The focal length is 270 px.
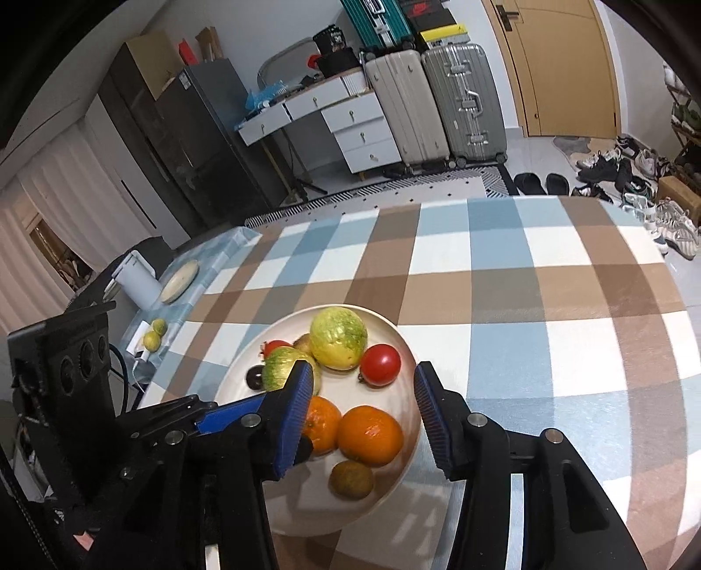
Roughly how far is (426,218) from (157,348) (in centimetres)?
73.7

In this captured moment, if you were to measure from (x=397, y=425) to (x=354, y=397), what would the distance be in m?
0.054

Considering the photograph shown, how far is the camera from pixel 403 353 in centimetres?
19.0

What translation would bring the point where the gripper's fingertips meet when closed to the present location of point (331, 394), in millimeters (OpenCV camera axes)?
(-27, 38, 81)

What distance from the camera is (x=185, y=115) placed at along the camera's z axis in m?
1.299

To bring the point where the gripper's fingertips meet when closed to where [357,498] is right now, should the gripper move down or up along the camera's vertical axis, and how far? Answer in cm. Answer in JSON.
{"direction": "down", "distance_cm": 8.7}

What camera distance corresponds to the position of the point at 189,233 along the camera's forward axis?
2.465 metres

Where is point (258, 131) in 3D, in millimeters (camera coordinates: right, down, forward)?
(-690, -1132, 1405)

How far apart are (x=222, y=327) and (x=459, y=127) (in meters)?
1.482

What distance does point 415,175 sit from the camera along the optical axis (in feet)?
4.844

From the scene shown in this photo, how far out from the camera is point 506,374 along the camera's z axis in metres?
0.170

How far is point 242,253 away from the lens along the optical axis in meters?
0.493

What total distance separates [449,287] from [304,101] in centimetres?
160.2

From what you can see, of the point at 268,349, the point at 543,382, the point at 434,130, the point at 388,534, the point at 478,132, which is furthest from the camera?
the point at 434,130

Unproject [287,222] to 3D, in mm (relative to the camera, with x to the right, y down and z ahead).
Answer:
(-505, -541, 1694)

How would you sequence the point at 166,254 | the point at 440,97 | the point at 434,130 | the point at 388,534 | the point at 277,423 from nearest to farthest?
the point at 277,423 → the point at 388,534 → the point at 440,97 → the point at 434,130 → the point at 166,254

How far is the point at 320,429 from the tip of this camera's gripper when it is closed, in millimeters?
60

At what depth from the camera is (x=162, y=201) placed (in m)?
2.129

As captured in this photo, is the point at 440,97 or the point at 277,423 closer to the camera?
the point at 277,423

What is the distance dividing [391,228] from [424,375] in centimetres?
27.1

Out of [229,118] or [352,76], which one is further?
[229,118]

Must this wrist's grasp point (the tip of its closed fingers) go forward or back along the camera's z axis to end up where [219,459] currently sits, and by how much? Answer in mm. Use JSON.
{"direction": "back", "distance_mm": 73}

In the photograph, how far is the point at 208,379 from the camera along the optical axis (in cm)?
28.7

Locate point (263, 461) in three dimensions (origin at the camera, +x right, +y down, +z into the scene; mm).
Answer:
(-28, 44, 62)

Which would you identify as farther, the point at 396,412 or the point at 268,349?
the point at 268,349

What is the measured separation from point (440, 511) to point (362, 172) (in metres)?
1.829

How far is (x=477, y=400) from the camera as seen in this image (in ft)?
0.547
